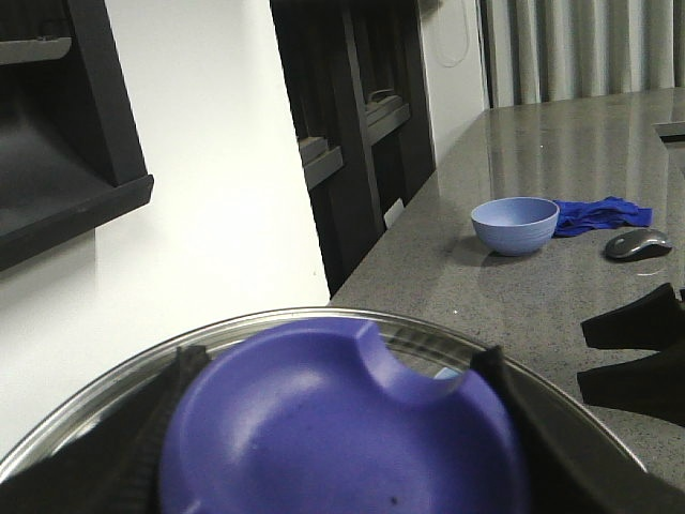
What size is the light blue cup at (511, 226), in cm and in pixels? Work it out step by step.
Actual size: about 13.2 cm
Opposite edges: (473, 226), (554, 226)
Apparent size = 554 - 473 = 81 px
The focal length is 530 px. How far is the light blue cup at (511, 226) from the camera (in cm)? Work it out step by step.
Depth = focal length * actual size / apparent size = 530 * 13.2 / 81 = 86.4 cm
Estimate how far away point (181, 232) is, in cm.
55.9
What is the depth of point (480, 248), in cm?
99.0
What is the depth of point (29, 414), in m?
0.399
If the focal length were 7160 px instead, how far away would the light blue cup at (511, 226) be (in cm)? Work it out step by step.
Depth = focal length * actual size / apparent size = 7160 * 13.2 / 81 = 1166.8 cm
